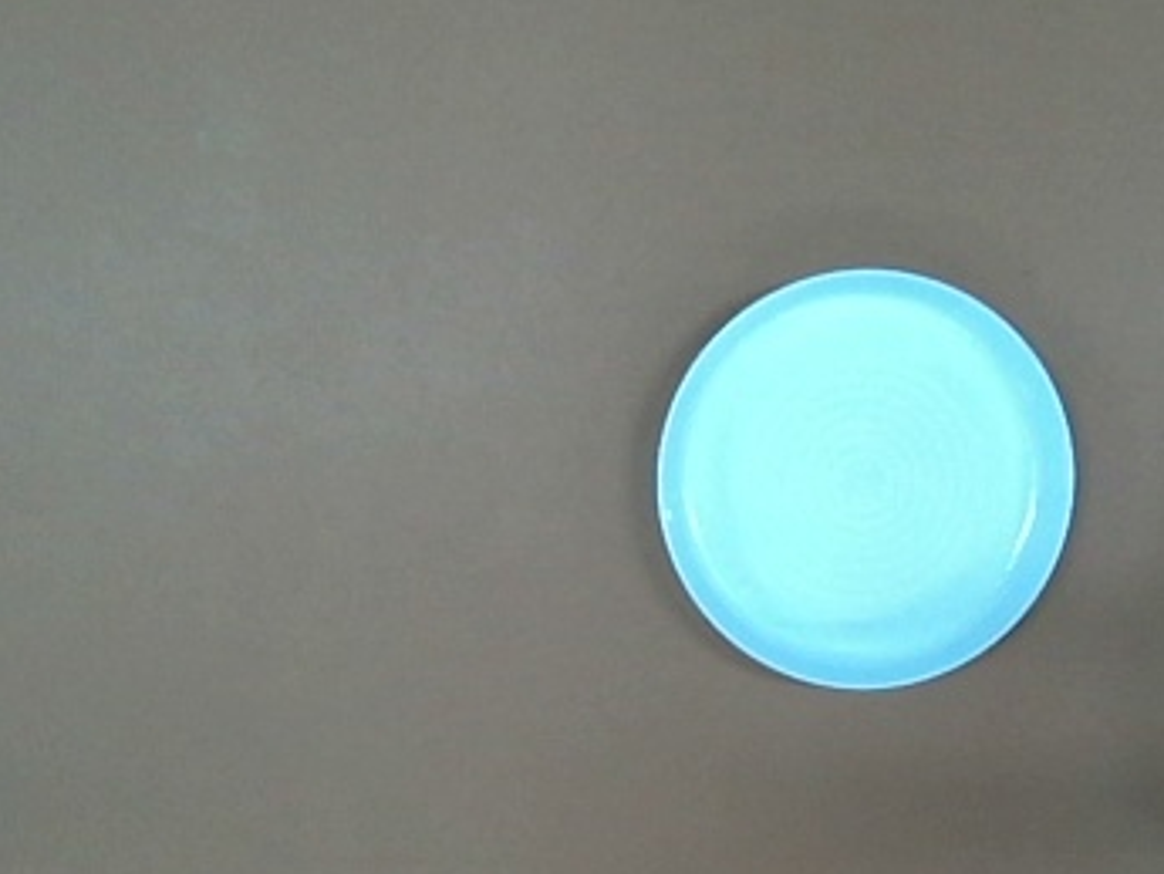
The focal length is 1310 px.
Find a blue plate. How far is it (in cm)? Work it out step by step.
Position in the image: (868, 450)
Edge pixels: (867, 271), (867, 686)
Size in pixels = 686 - 271 = 415 px
Real size ~ 18.5 cm
Distance from the camera = focal length * real size / size in pixels = 1310 * 18.5 / 415 = 58.4 cm
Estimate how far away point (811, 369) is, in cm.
58.7
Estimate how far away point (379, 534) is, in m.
0.595
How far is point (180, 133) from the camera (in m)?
0.569
